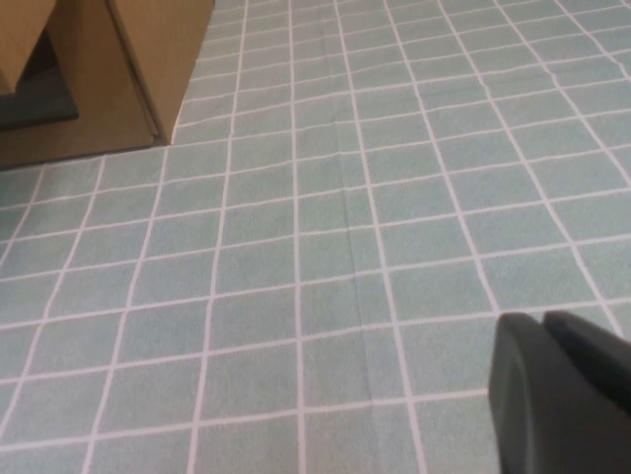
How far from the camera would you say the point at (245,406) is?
0.273 meters
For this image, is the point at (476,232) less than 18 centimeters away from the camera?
Nope
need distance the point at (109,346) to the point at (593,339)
0.268 meters
